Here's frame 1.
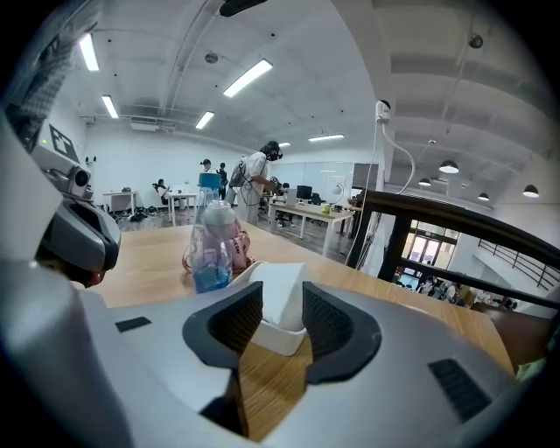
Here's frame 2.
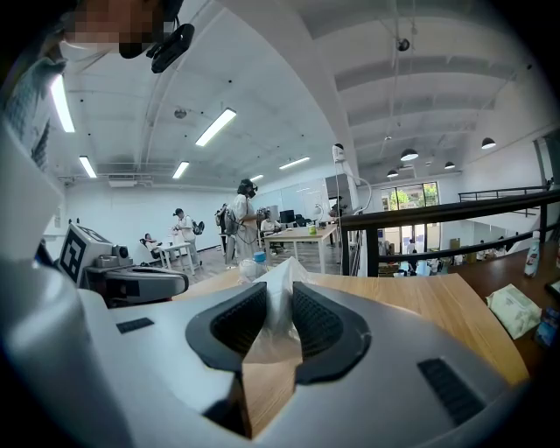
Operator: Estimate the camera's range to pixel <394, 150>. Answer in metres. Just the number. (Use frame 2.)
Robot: 4.26
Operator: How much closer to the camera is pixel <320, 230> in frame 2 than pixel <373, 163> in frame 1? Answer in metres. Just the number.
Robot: 1.94
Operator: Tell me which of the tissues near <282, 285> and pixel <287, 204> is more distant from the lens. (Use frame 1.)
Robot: pixel <287, 204>
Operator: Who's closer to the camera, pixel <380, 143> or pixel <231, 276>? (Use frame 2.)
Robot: pixel <231, 276>
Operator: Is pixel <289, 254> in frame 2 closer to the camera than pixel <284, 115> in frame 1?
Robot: Yes
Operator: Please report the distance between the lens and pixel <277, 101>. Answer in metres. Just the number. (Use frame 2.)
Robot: 2.42
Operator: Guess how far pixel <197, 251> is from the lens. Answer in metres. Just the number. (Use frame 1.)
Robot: 0.16
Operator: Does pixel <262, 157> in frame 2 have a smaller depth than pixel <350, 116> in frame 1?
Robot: No
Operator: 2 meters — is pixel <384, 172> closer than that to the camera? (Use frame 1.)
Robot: No
